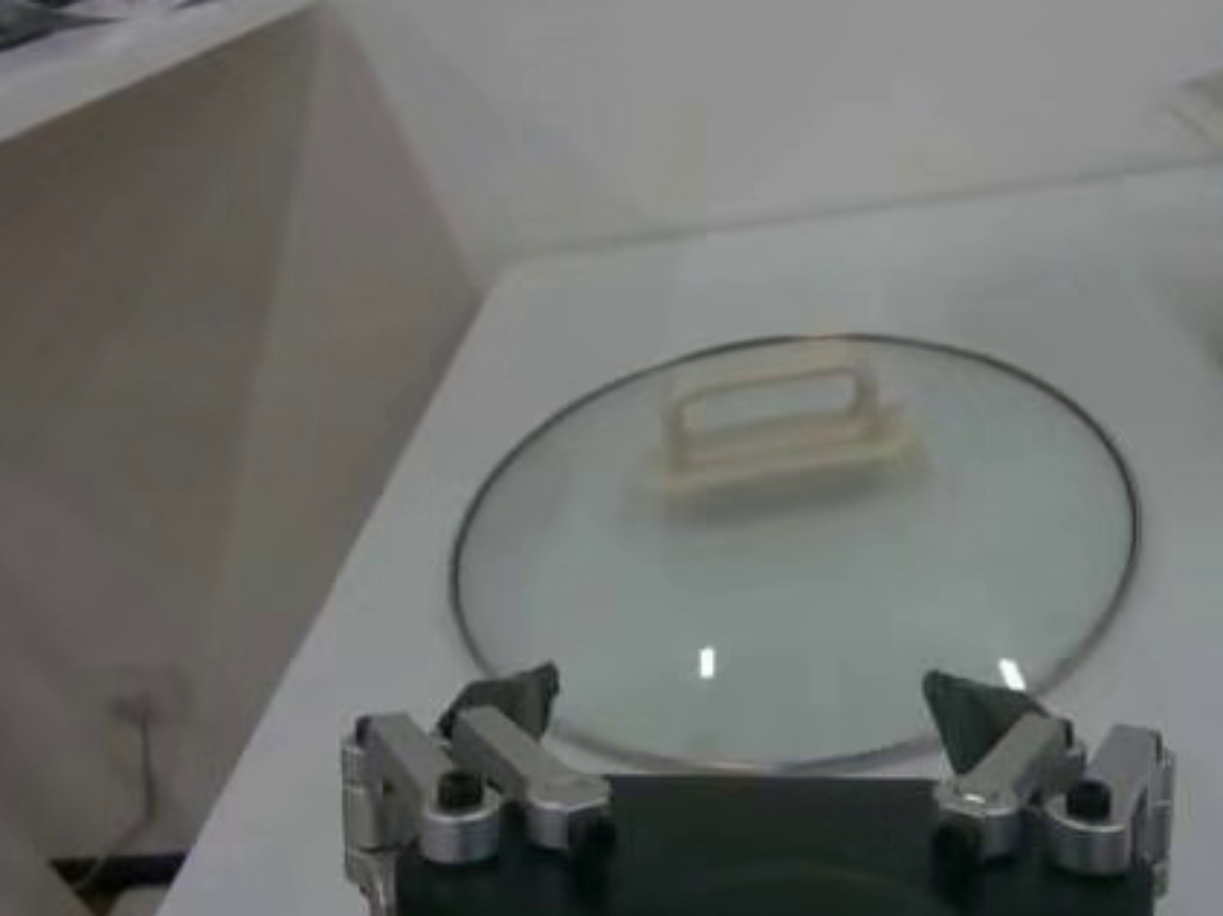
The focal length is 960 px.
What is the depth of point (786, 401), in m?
0.381
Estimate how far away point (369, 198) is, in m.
0.666
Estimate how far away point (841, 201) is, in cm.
65.3
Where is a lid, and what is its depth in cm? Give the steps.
Pixel: (818, 517)
Edges: (454, 567), (1138, 540)
Size in pixels = √((1138 − 454)² + (567 − 540)²) = 685 px
Physical size ≈ 27.0 cm
Depth = focal length × physical size ÷ size in pixels = 960 × 27.0 ÷ 685 = 37.8 cm
